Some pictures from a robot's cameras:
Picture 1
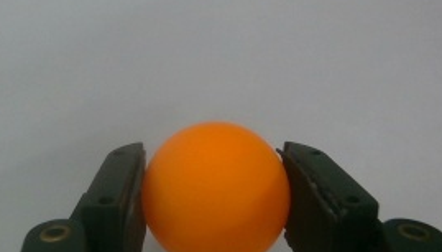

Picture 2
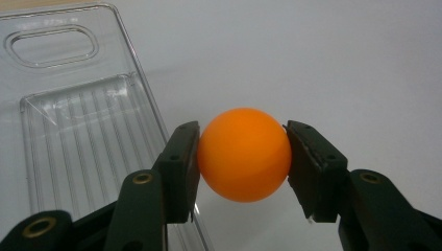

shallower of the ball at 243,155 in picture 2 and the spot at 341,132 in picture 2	the ball at 243,155 in picture 2
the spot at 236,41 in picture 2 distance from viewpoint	27 centimeters
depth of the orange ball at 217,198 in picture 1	8 centimeters
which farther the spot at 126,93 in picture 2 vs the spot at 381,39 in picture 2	the spot at 381,39 in picture 2
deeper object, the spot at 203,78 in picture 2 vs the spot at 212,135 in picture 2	the spot at 203,78 in picture 2
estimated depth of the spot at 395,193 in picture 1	17 centimeters
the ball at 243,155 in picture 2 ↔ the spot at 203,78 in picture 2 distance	17 centimeters
